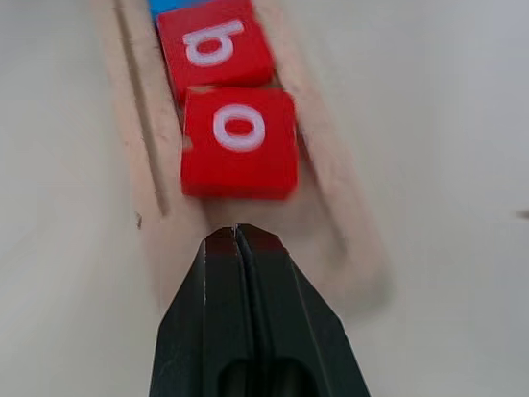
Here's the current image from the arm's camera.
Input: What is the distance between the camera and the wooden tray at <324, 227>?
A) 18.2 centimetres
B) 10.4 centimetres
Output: B)
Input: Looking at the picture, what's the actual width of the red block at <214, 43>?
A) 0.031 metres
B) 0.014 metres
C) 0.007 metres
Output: A)
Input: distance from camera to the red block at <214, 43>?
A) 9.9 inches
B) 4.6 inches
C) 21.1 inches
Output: B)
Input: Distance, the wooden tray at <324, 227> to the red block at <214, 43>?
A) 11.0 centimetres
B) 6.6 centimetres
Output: B)
